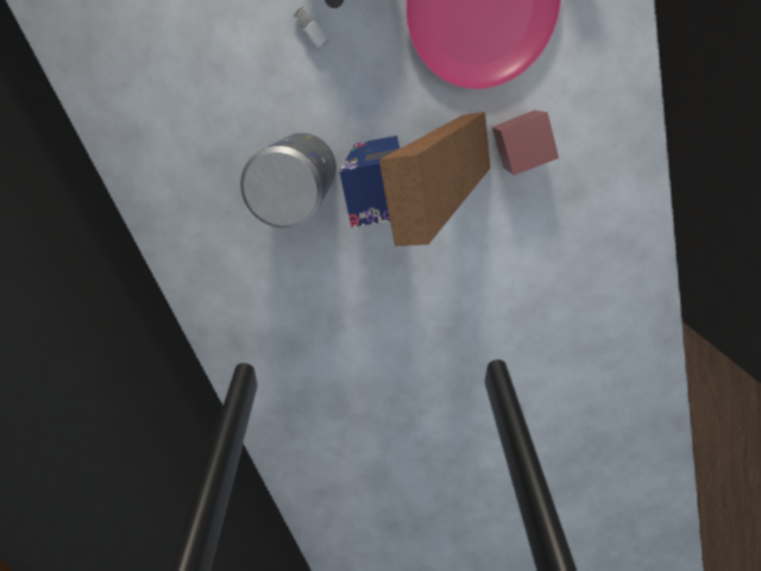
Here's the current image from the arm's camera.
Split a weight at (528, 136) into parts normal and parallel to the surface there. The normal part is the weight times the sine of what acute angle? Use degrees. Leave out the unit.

90

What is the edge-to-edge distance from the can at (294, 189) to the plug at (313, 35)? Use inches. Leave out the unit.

3

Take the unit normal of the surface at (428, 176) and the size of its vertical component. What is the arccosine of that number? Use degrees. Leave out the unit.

69

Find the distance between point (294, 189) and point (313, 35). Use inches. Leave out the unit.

6

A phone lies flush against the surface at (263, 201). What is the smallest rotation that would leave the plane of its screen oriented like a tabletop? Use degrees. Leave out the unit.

0

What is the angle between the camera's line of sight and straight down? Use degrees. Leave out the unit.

23

